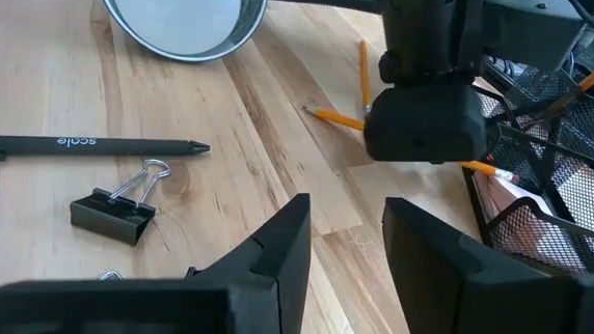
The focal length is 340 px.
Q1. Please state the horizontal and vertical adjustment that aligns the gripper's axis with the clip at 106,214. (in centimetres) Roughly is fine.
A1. 11 centimetres to the left, 3 centimetres down.

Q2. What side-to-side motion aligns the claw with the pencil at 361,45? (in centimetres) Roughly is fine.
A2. 5 centimetres to the right.

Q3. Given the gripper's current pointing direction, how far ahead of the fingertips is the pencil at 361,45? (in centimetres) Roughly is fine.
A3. 37 centimetres.

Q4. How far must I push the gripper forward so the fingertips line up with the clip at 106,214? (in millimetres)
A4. 43 millimetres.

